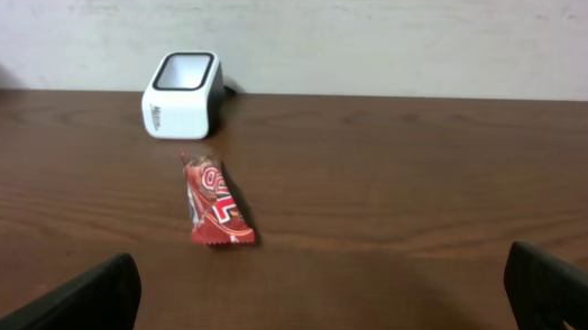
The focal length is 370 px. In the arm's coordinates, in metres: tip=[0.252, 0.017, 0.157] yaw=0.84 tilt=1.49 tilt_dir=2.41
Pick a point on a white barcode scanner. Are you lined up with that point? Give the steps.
White barcode scanner: at (184, 94)
Going straight down, the gripper lands: below the image
Gap right in the image ~ -0.168 m
Gap up in the image ~ 0.366 m
Image right, in the arm's axes = (cos(yaw), sin(yaw)) = (cos(0.84), sin(0.84)) = (0.667, 0.745)
Image up, in the arm's axes = (-sin(yaw), cos(yaw)) = (-0.745, 0.667)
Move = gap right * image right + gap up * image up = -0.168 * (0.667, 0.745) + 0.366 * (-0.745, 0.667) = (-0.385, 0.119) m
Goal = tip + move = (0.252, 0.017) + (-0.385, 0.119) = (-0.133, 0.136) m
Length of the move = sqrt((-0.385)**2 + 0.119**2) = 0.403 m
Lined up (within 0.02 m)? 0.403 >= 0.02, so no
